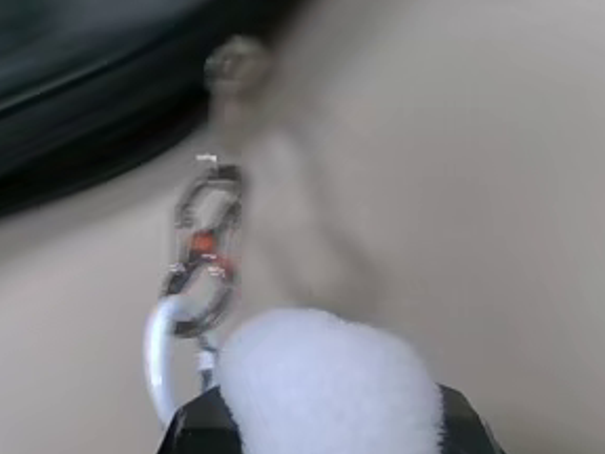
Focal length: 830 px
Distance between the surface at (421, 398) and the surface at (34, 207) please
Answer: Roughly 7.2cm in a straight line.
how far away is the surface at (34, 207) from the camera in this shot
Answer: That's 12.3cm.
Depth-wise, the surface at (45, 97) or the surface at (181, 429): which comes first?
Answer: The surface at (181, 429) is the nearer one.
